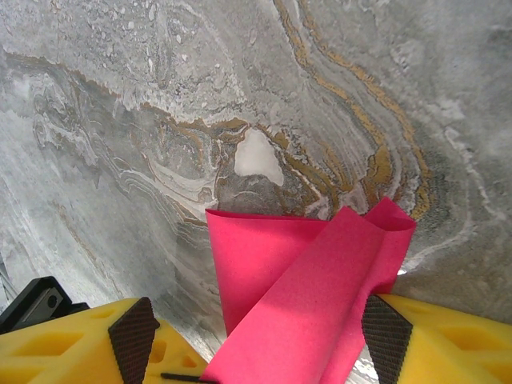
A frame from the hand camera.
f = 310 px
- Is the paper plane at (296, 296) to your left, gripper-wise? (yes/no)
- no
